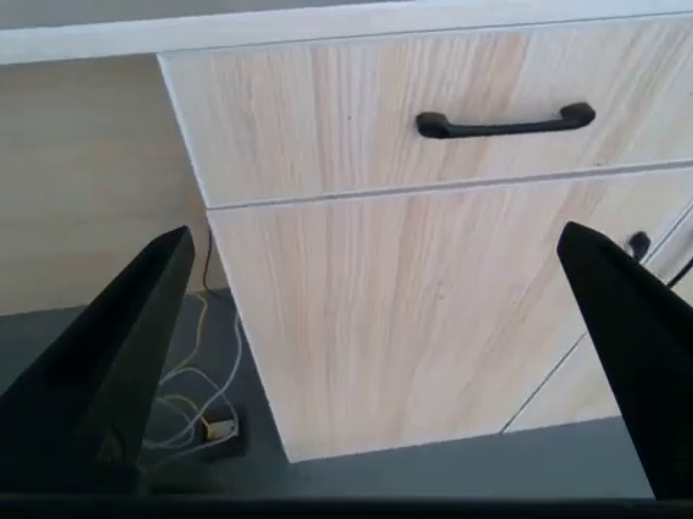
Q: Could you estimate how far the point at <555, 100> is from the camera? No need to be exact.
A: 32 cm
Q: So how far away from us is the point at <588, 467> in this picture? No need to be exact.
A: 105 cm
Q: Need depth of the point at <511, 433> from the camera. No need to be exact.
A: 110 cm
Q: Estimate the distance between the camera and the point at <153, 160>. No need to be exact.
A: 96 cm
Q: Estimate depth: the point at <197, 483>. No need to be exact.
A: 106 cm
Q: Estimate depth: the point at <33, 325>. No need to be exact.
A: 126 cm
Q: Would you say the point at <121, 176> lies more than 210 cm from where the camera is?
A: no
